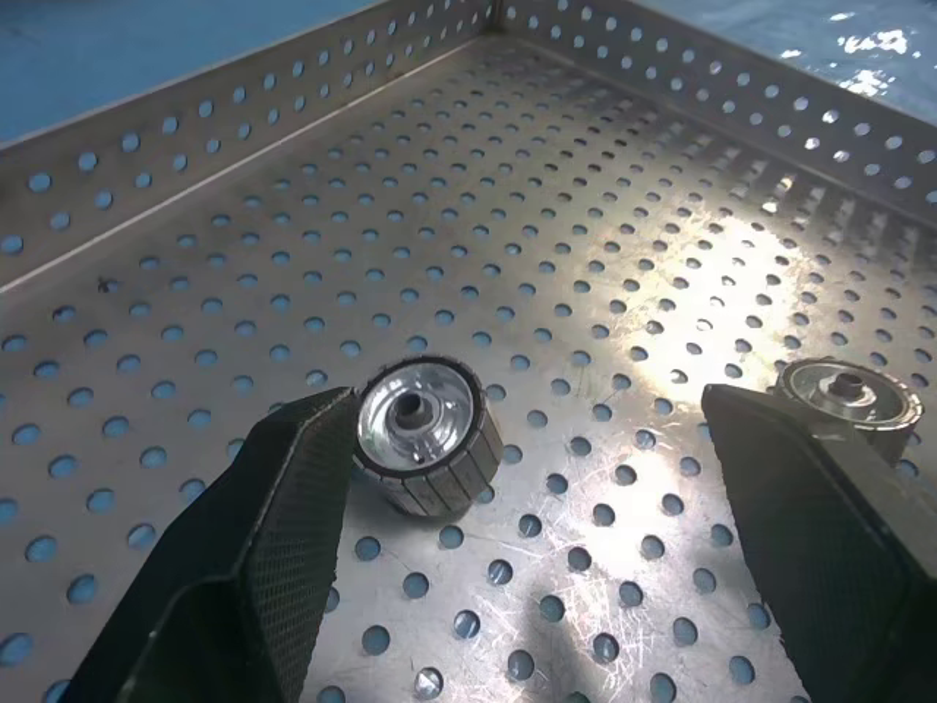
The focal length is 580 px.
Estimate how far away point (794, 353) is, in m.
0.207
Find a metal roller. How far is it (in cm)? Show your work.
Location: (431, 447)
Edges: (396, 364), (451, 512)
Apparent span = sqrt((451 - 396)**2 + (512 - 364)**2) = 158 px
Physical span ~ 4.0 cm
Distance from the camera = focal length * physical span / apparent span = 580 * 4.0 / 158 = 14.7 cm
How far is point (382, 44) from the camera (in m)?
0.277
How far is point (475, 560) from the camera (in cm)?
14.4
